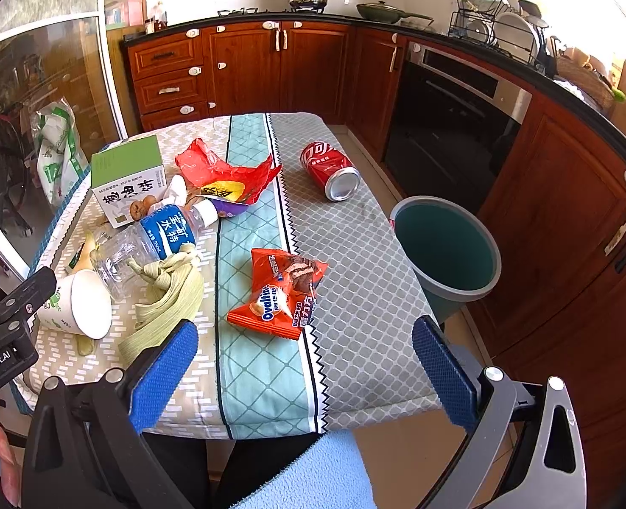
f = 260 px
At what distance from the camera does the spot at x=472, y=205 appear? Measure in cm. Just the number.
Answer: 66.0
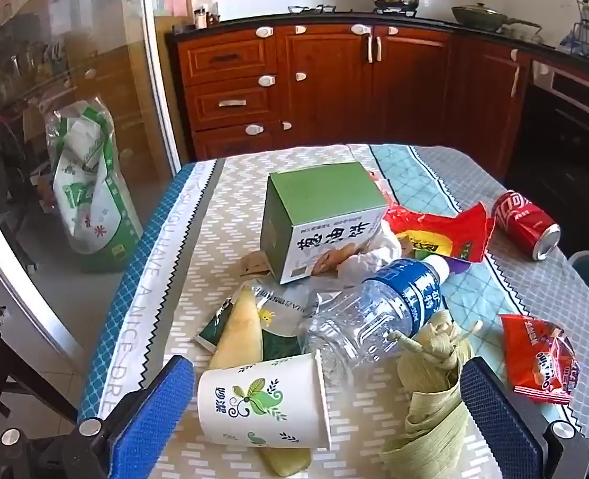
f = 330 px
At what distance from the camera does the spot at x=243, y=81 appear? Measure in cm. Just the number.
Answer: 128.4
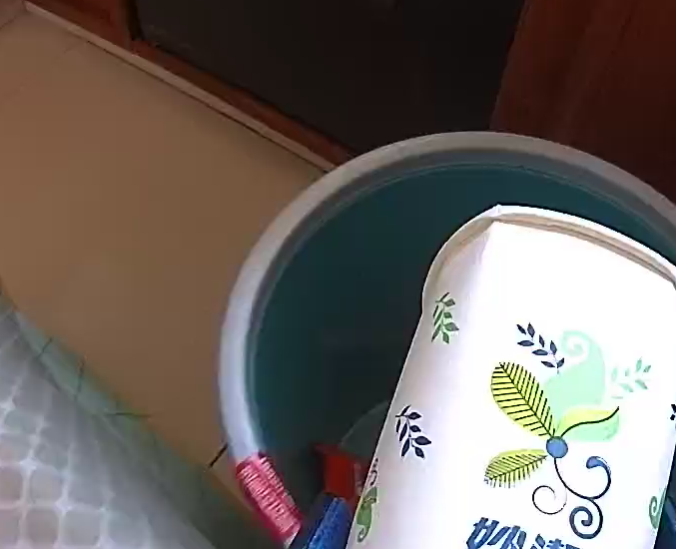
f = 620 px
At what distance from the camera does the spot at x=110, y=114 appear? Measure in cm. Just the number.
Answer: 92.8
